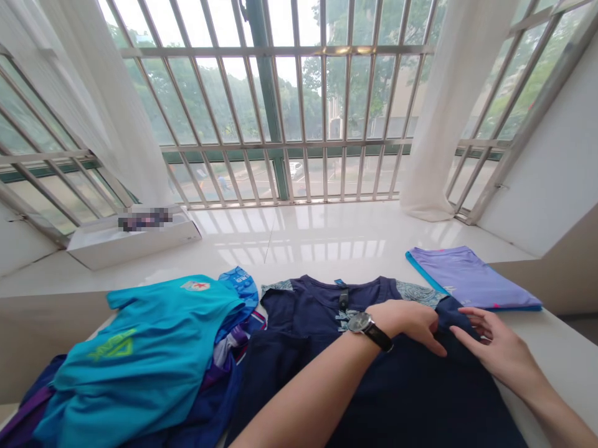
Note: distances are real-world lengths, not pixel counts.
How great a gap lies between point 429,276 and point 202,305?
50.6 centimetres

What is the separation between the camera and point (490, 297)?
0.351 meters

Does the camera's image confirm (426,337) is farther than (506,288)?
No

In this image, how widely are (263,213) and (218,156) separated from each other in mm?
479

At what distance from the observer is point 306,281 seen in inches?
18.99

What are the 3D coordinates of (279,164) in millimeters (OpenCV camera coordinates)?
(-105, -428, 1059)

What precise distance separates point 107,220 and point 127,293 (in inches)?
32.99

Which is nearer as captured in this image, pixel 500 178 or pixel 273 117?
pixel 500 178

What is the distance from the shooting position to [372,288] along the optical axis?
1.445 ft

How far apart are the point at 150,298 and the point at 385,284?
0.493 m

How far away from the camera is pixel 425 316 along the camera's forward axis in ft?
0.922

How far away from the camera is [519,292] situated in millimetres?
352

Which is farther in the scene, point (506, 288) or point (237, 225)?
point (237, 225)

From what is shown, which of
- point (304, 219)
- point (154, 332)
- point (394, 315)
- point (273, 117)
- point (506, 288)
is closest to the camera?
point (394, 315)

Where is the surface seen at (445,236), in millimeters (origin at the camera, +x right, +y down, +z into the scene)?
(796, 90, 974)

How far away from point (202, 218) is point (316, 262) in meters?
0.936

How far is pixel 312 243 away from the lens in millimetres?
1455

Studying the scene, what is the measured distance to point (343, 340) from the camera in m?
0.259

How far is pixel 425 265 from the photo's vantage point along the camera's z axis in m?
0.475

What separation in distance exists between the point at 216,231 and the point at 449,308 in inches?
55.29

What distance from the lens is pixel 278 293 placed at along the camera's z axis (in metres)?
0.444

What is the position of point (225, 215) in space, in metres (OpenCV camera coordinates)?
(-0.469, -0.074, 1.294)

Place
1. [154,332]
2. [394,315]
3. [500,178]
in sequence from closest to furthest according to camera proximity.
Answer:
[394,315] → [154,332] → [500,178]
